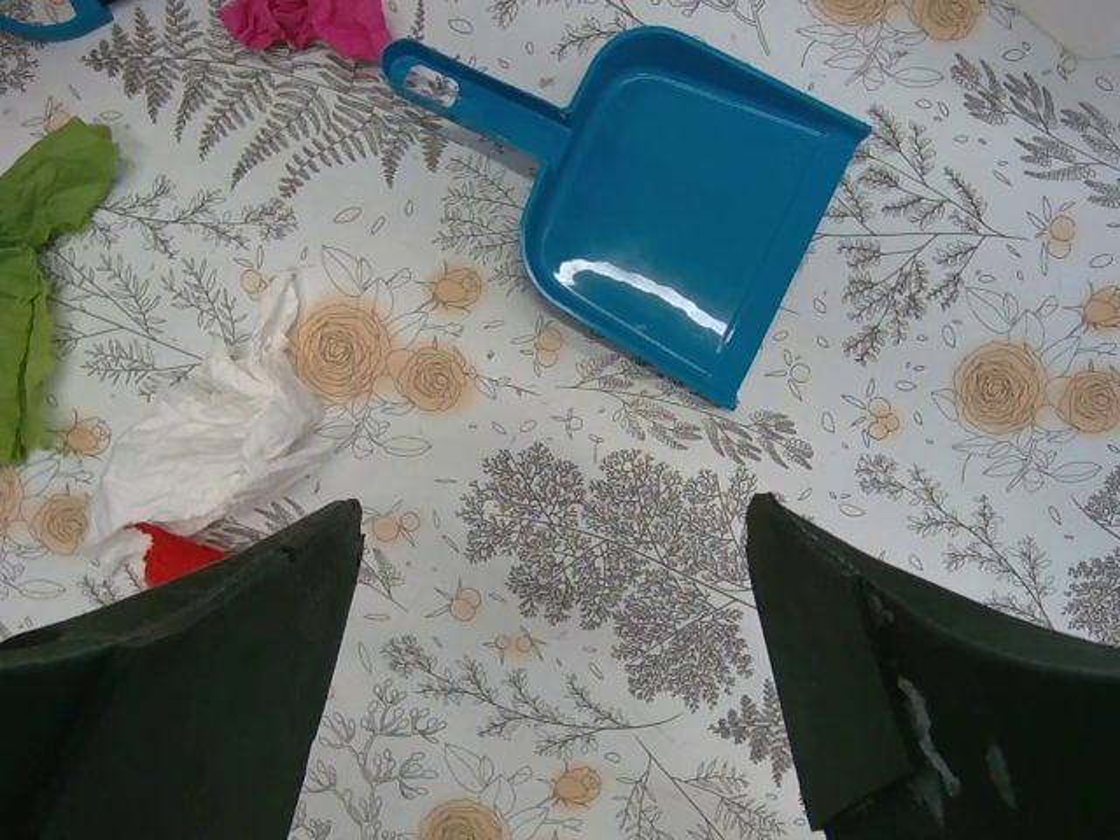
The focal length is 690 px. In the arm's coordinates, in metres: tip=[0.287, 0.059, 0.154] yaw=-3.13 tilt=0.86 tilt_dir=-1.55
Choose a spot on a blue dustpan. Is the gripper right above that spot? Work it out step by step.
Blue dustpan: at (693, 170)
Spot straight below the gripper: (561, 470)
Error right in the picture ≈ 0.054 m
Error up in the picture ≈ 0.124 m
Picture right, in the arm's axes = (cos(yaw), sin(yaw)) = (cos(-3.13), sin(-3.13)) = (-1.000, -0.012)
Picture up, in the arm's axes = (-sin(yaw), cos(yaw)) = (0.012, -1.000)
Move = error right · picture right + error up · picture up = 0.054 · (-1.000, -0.012) + 0.124 · (0.012, -1.000) = (-0.053, -0.125) m
New position = tip + move = (0.287, 0.059) + (-0.053, -0.125) = (0.234, -0.066) m
Length of the move = √((-0.053)² + (-0.125)²) = 0.136 m
Lined up (within 0.02 m)? 0.136 ≥ 0.02, so no
